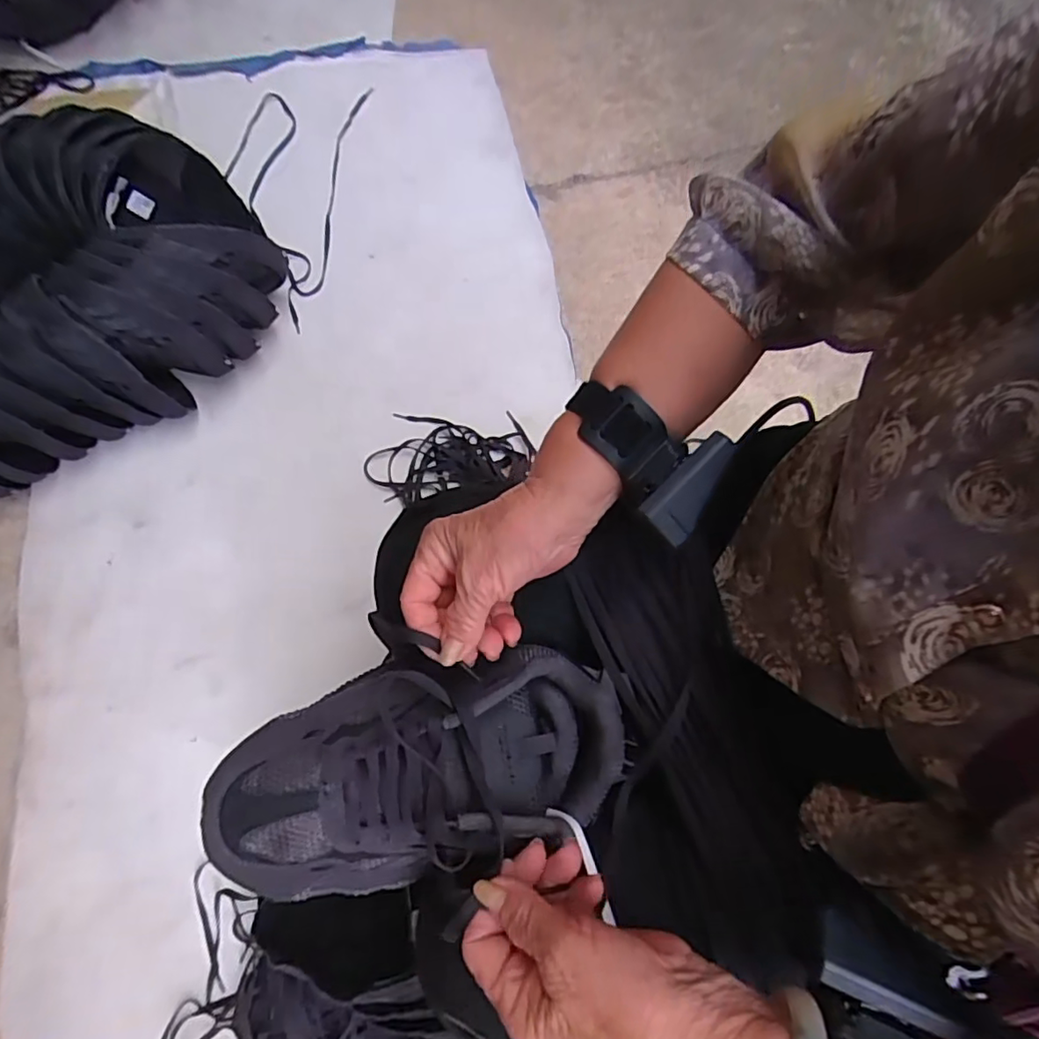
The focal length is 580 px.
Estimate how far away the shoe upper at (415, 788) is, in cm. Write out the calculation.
Endpoints: (201, 833), (618, 702)
True span ≈ 26.7 cm
Span in the image = √((618 - 201)² + (833 - 702)²) = 437 px
Distance from the camera = focal length × true span / span in the image = 580 × 26.7 / 437 = 35.4 cm
